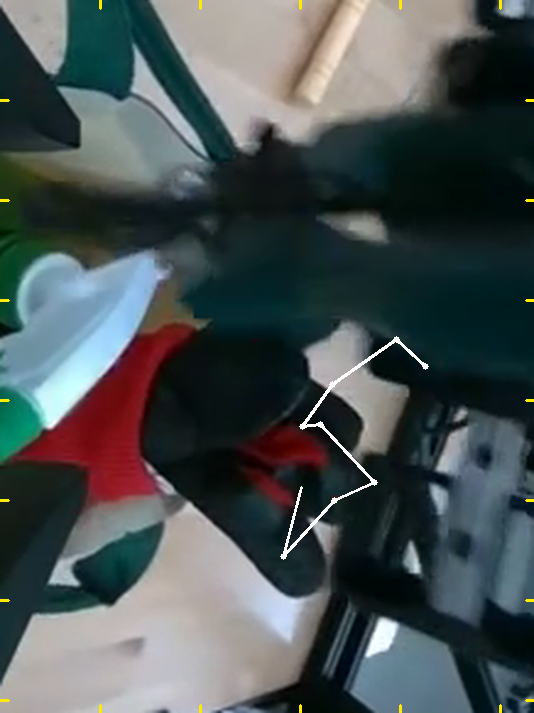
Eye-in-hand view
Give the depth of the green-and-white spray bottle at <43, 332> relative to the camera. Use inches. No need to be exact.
That's 9 inches.
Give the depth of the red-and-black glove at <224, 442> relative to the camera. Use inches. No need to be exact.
Roughly 11 inches.
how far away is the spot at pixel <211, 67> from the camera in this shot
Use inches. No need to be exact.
About 17 inches.
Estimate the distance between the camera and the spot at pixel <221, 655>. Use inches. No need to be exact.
It's about 27 inches away.
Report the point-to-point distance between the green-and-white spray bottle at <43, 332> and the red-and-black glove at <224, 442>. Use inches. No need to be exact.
Approximately 3 inches.
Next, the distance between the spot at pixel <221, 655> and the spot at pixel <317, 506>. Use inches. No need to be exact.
Approximately 17 inches.
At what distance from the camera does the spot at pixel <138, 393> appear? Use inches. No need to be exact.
I'd say 10 inches.
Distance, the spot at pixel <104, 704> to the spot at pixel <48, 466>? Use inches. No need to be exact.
I get 21 inches.
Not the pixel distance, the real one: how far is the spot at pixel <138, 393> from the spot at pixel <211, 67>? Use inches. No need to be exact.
Approximately 9 inches.
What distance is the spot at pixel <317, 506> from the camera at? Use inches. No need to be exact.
About 11 inches from the camera.
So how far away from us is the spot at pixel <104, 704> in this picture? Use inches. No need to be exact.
That's 23 inches.
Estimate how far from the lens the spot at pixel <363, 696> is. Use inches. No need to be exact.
Estimated at 33 inches.
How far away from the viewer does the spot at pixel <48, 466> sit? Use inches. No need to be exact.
4 inches, roughly.
